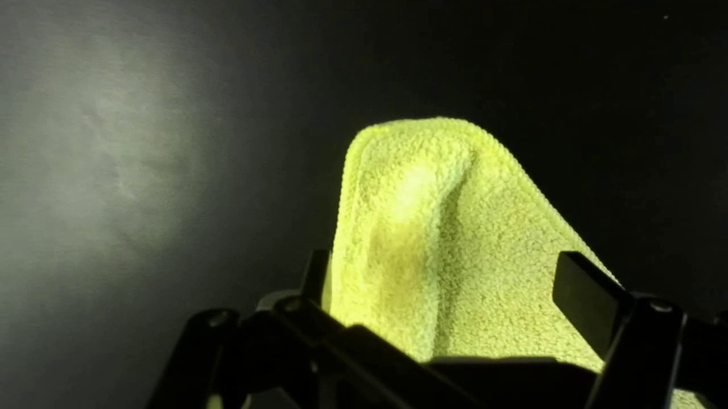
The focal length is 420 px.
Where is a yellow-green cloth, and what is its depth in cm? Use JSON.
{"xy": [453, 233], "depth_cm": 18.1}
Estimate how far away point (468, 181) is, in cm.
17.7
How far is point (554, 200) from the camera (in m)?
0.183
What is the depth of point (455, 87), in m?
0.175
